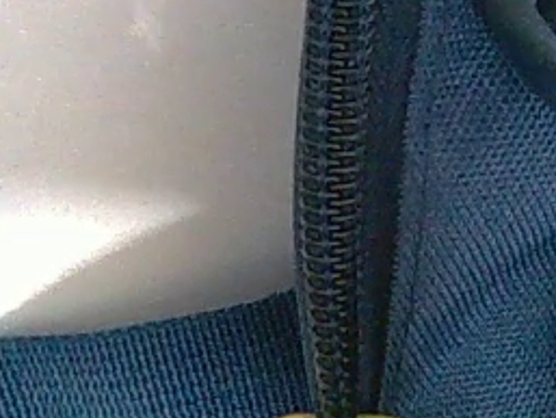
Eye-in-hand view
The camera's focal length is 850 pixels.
[request] Which is nearer to the camera, would you say: the zipper track near (334, 61) or the surface at (189, 72)? Answer in a sentence.
[reply] It looks like the zipper track near (334, 61) is nearer.
[request] camera to the surface at (351, 358) distance pls
Roughly is fine. Answer in a sentence.
[reply] Its depth is about 9cm.
[request] camera to the surface at (459, 299) distance pls
Roughly is fine. Tell me briefly.
[reply] Estimated at 12cm.
[request] Estimate the true distance between the surface at (189, 72) and the zipper track near (334, 61). Roughly is fine. Answer in a sentence.
[reply] My estimate is 4cm.
[request] In this picture, how far from the camera is the surface at (128, 245)? Roughly is fine. Answer in a sentence.
[reply] I'd estimate 13cm.
[request] the depth at the surface at (386, 302)? Roughly is fine. Tell me briefly.
[reply] Close to 10cm.
